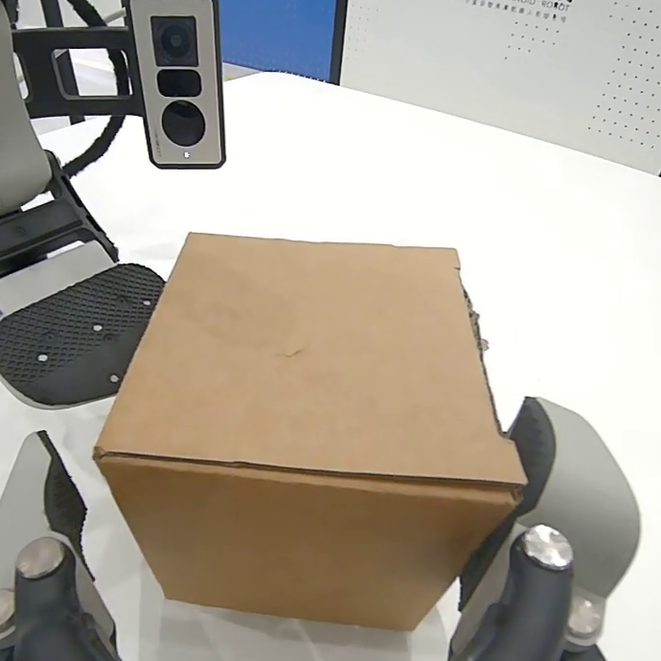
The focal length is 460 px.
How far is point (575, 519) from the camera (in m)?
0.079
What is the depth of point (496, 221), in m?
0.341
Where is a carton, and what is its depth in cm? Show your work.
Pixel: (306, 398)
Endpoints: (106, 419), (512, 445)
Size in the image = √((512 − 106)² + (445 − 419)²) = 407 px
Actual size ≈ 8.0 cm
Distance from the camera = focal length × actual size / size in the image = 460 × 8.0 / 407 = 9.0 cm
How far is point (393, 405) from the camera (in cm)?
9.6
